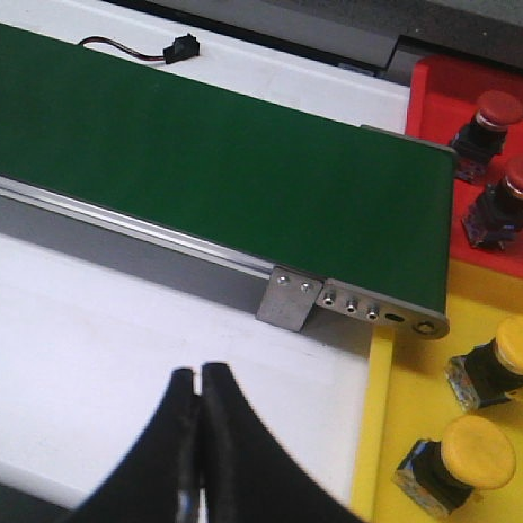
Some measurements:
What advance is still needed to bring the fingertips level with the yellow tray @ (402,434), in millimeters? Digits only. 206
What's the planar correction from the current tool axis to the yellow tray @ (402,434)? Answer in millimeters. right: 132, down: 167
